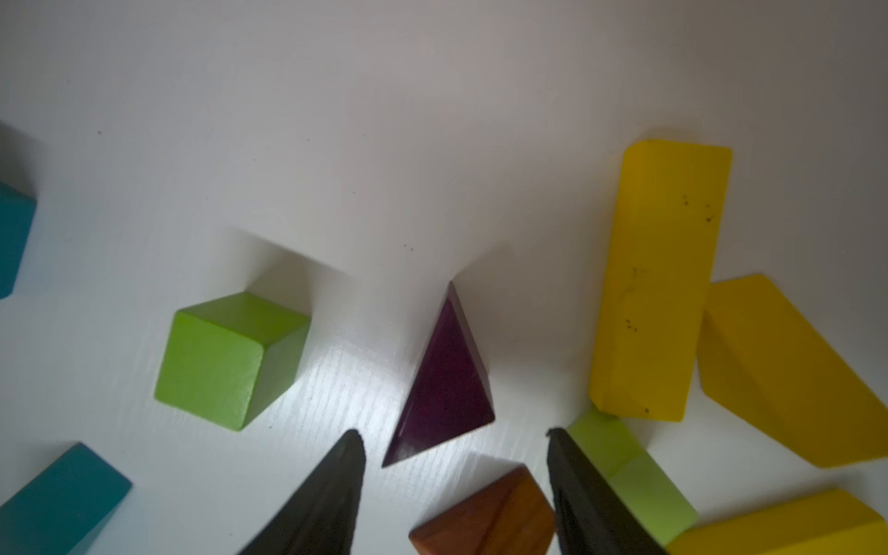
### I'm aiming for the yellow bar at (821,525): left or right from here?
right

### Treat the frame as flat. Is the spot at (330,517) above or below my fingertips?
In the frame, the spot at (330,517) is below the fingertips.

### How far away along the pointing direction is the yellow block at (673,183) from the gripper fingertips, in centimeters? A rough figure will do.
5 cm from the fingertips.

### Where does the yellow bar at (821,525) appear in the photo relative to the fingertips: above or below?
The yellow bar at (821,525) appears below the fingertips in the photo.

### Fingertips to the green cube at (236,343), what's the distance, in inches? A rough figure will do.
Approximately 3 in.

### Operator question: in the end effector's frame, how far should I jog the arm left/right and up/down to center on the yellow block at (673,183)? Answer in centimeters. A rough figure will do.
Shift 8 cm to the right and 6 cm up.

